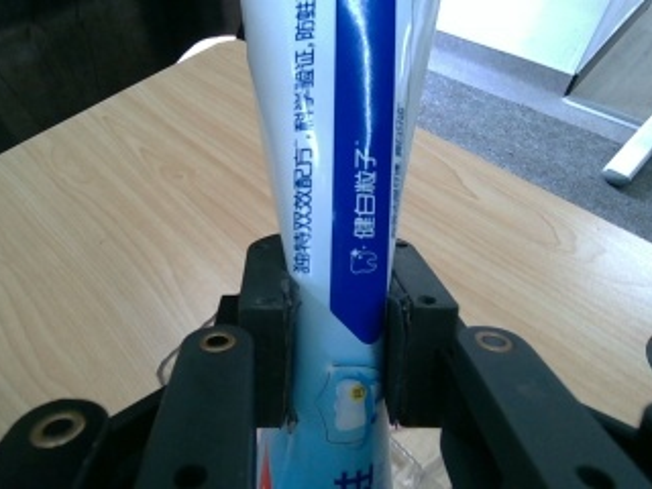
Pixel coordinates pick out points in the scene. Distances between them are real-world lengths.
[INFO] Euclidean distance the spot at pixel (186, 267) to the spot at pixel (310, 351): 275 mm.
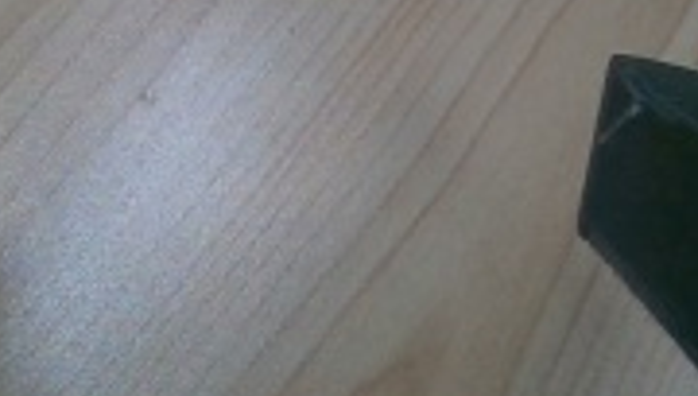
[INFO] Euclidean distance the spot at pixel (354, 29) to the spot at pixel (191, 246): 47 mm.
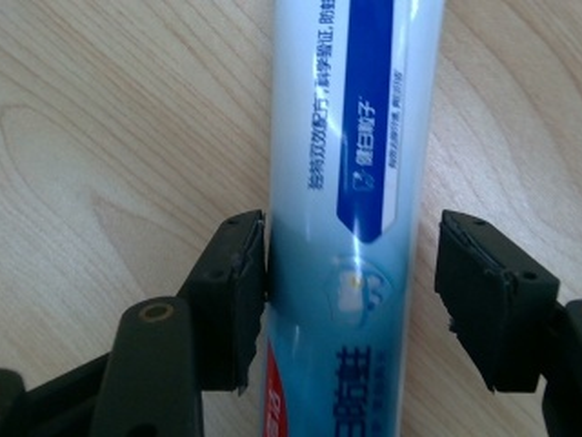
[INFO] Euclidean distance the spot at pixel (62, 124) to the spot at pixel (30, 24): 33 mm.
